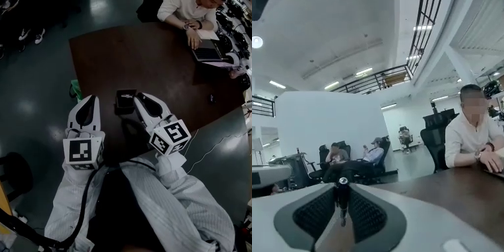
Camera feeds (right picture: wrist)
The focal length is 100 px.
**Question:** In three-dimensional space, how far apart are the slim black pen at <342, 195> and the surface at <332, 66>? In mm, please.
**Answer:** Estimated: 7095 mm.

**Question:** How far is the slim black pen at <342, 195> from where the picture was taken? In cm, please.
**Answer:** It's roughly 8.7 cm from the lens.

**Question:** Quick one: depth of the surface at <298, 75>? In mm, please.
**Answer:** It's roughly 4812 mm from the lens.

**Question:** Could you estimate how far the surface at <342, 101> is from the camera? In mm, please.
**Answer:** Roughly 2603 mm from the viewpoint.

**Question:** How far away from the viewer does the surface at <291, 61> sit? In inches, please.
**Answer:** 141.4 in from the camera.

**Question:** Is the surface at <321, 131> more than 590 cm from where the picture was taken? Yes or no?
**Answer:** No.

